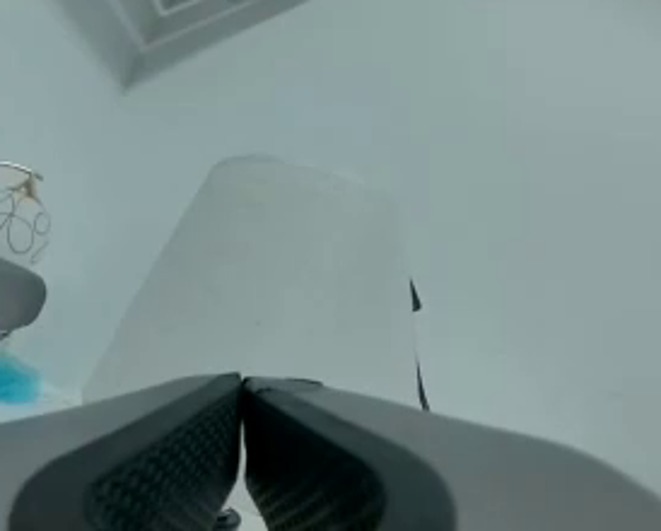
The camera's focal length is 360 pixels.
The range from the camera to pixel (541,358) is 26 inches.
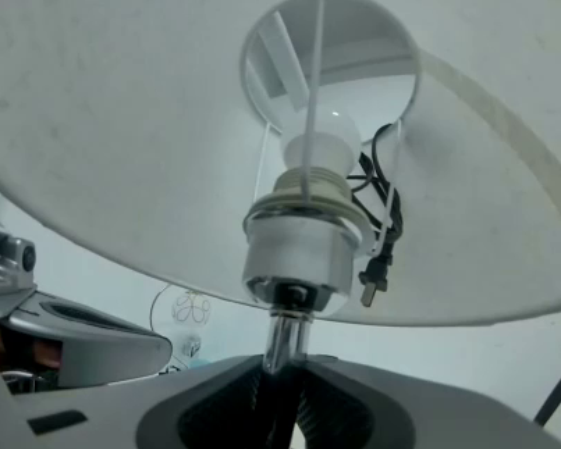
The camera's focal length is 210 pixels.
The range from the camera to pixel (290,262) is 4 inches.
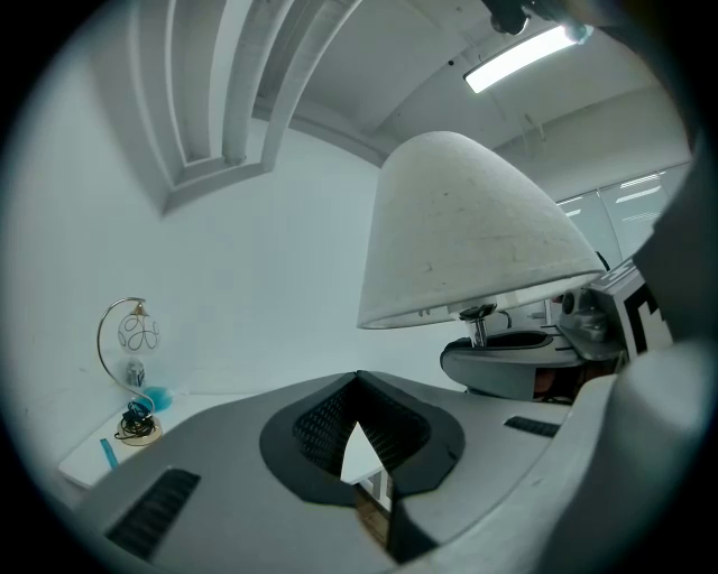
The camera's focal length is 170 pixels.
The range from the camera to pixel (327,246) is 37 inches.
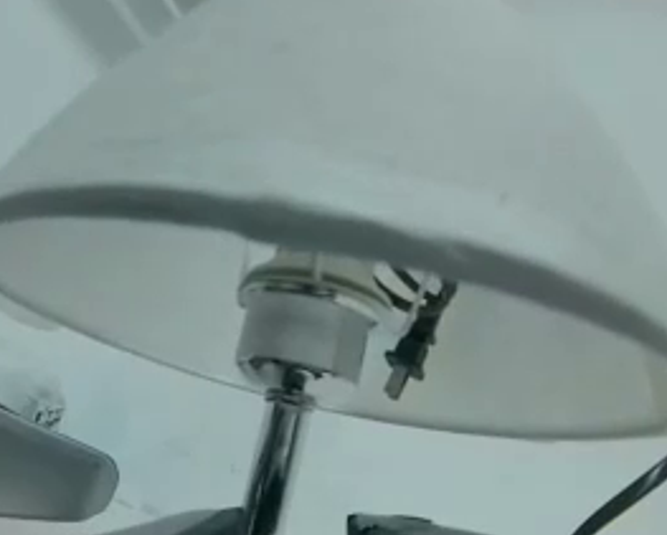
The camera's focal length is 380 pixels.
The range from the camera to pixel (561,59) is 32 inches.
